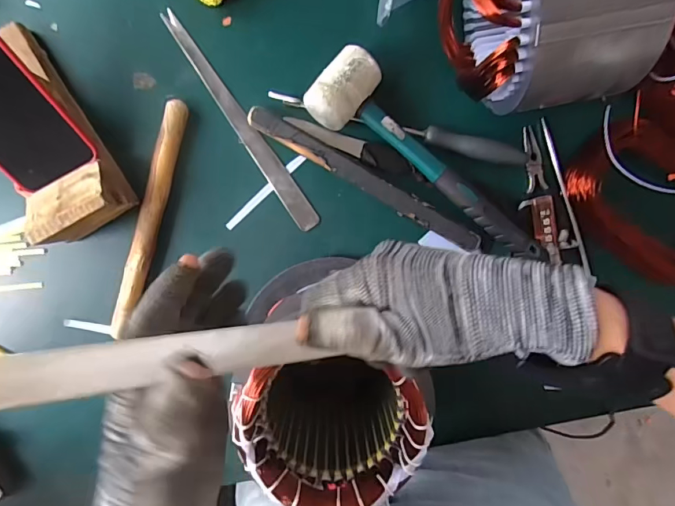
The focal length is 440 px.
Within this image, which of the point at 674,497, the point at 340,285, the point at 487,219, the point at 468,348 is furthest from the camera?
the point at 674,497

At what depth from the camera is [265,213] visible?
1.534ft

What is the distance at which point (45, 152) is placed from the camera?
1.366 feet

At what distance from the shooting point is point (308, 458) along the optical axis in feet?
1.165

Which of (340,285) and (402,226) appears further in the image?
(402,226)

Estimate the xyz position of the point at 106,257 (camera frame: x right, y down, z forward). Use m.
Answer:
(-0.242, 0.005, 0.464)

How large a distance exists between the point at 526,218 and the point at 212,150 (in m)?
0.334

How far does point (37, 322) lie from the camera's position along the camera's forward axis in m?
0.471

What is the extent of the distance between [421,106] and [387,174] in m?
0.096

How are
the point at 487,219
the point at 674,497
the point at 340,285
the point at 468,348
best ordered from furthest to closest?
the point at 674,497 > the point at 487,219 > the point at 340,285 > the point at 468,348

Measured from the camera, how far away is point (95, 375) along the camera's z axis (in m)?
0.188

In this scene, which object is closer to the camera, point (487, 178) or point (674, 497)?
point (487, 178)

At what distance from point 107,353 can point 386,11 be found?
37.8cm

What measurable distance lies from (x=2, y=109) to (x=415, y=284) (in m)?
0.399

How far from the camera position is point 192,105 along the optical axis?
455 millimetres

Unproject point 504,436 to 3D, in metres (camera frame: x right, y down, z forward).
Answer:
(0.192, 0.212, 0.509)

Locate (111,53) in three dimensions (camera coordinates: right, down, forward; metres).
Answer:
(-0.228, -0.201, 0.449)

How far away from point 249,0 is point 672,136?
0.455 meters

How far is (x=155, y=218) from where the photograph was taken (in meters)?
0.446

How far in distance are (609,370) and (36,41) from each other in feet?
1.813

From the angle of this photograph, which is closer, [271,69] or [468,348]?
[468,348]

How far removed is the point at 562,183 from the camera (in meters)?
0.458

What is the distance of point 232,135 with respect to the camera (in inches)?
18.00
